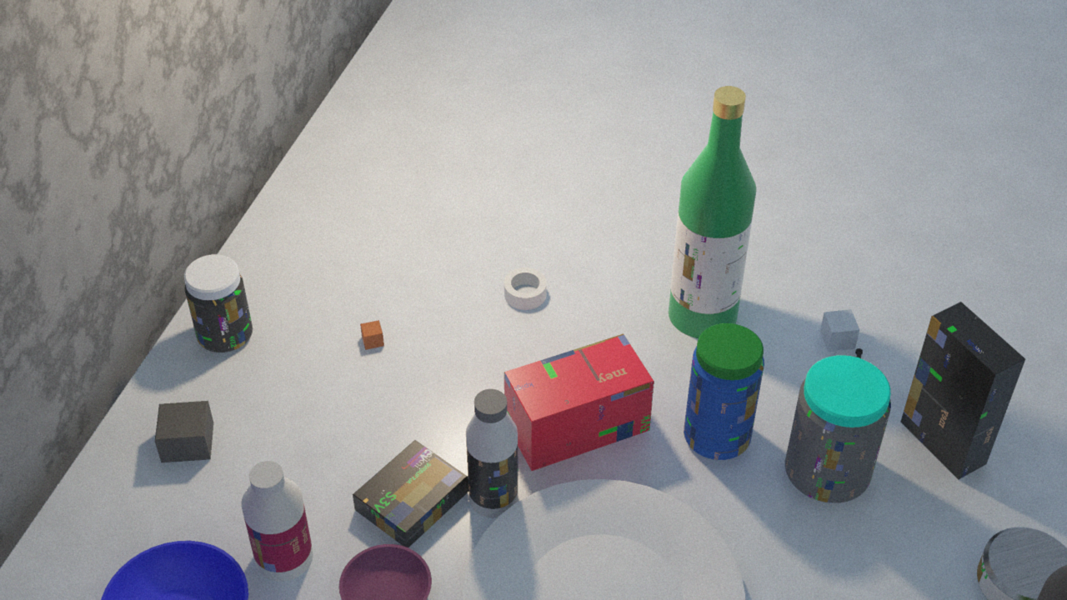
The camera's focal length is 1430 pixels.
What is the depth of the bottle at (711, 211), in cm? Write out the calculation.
Physical span ≈ 7.3 cm
Opposite edges: (679, 208), (752, 216)
Apparent span = √((752 − 679)² + (216 − 208)²) = 73 px
Depth = focal length × physical span / apparent span = 1430 × 7.3 / 73 = 143.0 cm
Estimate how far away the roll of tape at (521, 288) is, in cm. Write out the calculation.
Physical span ≈ 4.6 cm
Opposite edges: (504, 288), (546, 288)
Apparent span = 546 − 504 = 42 px
Depth = focal length × physical span / apparent span = 1430 × 4.6 / 42 = 156.6 cm
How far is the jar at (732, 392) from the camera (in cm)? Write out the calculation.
Physical span ≈ 6.7 cm
Opposite edges: (688, 385), (758, 397)
Apparent span = √((758 − 688)² + (397 − 385)²) = 71 px
Depth = focal length × physical span / apparent span = 1430 × 6.7 / 71 = 134.9 cm
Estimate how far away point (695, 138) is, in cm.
178.3
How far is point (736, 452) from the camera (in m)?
1.423
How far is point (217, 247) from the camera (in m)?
1.692
